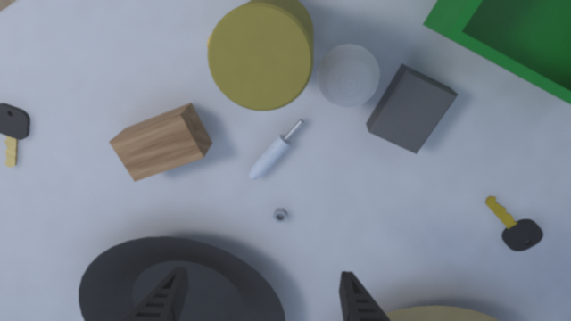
**Question:** Camera-to-plate near (153,259) range?
1: 30.7 centimeters 2: 43.7 centimeters 3: 88.7 centimeters 4: 62.3 centimeters
**Answer:** 1

**Question:** Could you work out the distance between the plate near (153,259) and the plug near (273,152)?
1: 14.2 centimeters 2: 9.1 centimeters 3: 22.2 centimeters
**Answer:** 1

**Question:** Could you estimate how far the key near (516,229) is from the camera?
1: 53.2 centimeters 2: 197.5 centimeters 3: 102.5 centimeters 4: 27.6 centimeters
**Answer:** 4

**Question:** i need the depth for the cylinder near (262,53)
1: 33.0 centimeters 2: 7.4 centimeters 3: 15.6 centimeters
**Answer:** 3

**Question:** Tell me the distance from the viewpoint to the plug near (273,152).
1: 4.8 centimeters 2: 8.4 centimeters 3: 25.3 centimeters 4: 14.6 centimeters
**Answer:** 3

